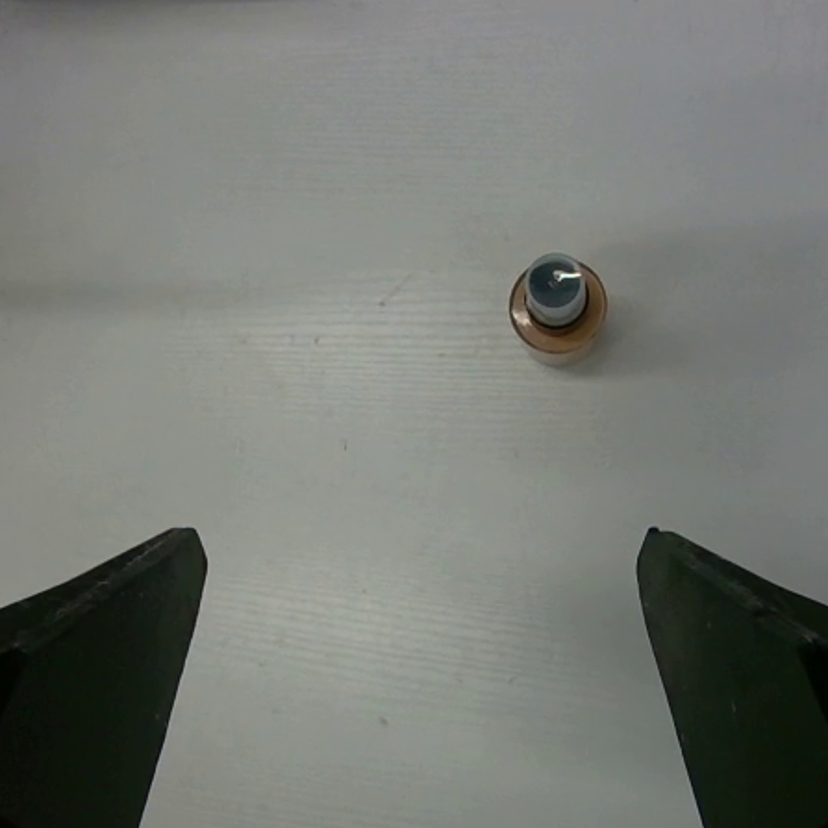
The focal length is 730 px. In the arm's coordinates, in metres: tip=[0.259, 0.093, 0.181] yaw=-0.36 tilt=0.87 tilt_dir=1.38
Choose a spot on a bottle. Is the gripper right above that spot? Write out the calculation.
Bottle: pixel (556, 308)
Where the gripper would land: (501, 485)
Offset right in the picture: about 0.027 m
Offset up in the picture: about 0.062 m
Picture right, in the arm's axes = (cos(yaw), sin(yaw)) = (cos(-0.36), sin(-0.36)) = (0.936, -0.352)
Picture up, in the arm's axes = (-sin(yaw), cos(yaw)) = (0.352, 0.936)
Move = offset right * picture right + offset up * picture up = 0.027 * (0.936, -0.352) + 0.062 * (0.352, 0.936) = (0.047, 0.049) m
Target = tip + move = (0.259, 0.093) + (0.047, 0.049) = (0.306, 0.142) m
Length of the move = sqrt(0.047^2 + 0.049^2) = 0.068 m
Lined up (within 0.02 m)? 0.068 >= 0.02, so no
